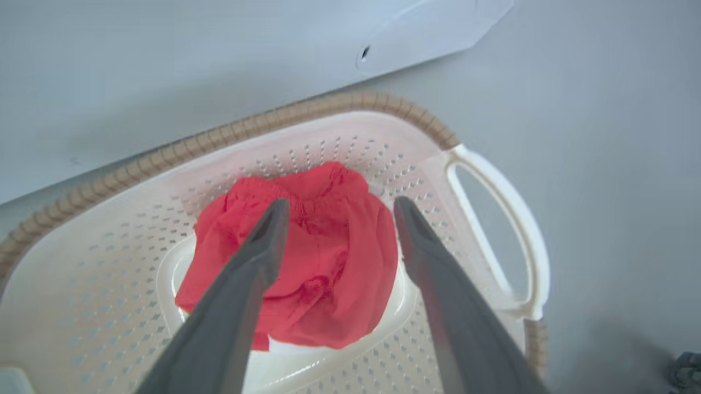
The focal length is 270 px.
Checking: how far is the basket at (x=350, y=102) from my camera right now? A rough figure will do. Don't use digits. one hundred seventy-one millimetres
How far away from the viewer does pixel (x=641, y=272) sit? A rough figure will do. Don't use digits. three hundred thirty-eight millimetres
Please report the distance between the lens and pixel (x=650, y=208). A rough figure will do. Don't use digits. three hundred forty-eight millimetres
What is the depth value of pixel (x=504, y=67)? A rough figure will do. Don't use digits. three hundred fifty millimetres
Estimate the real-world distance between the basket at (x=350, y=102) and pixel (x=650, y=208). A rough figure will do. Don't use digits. four hundred fifty-four millimetres
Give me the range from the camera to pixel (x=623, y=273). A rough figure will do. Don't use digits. three hundred thirty-six millimetres
